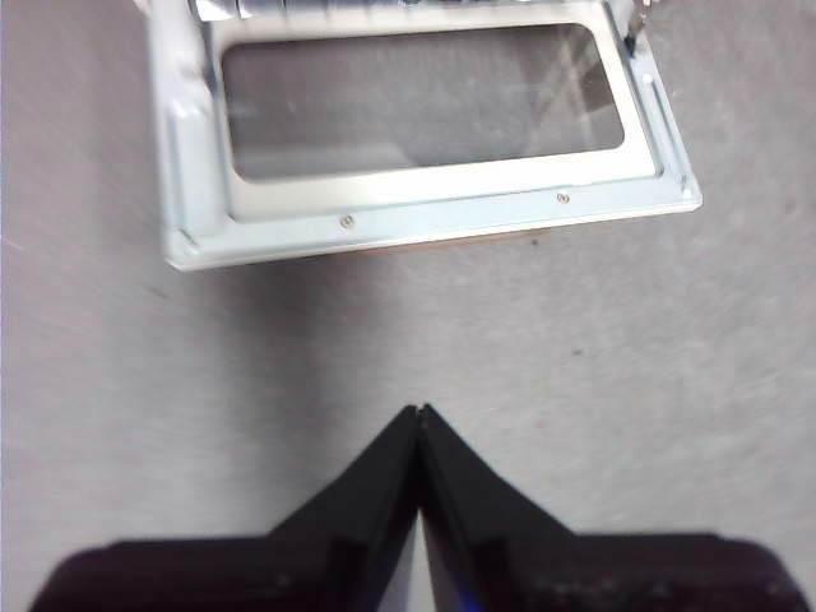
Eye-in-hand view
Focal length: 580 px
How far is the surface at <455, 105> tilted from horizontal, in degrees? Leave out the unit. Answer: 0
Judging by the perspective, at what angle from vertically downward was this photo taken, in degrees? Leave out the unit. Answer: 18
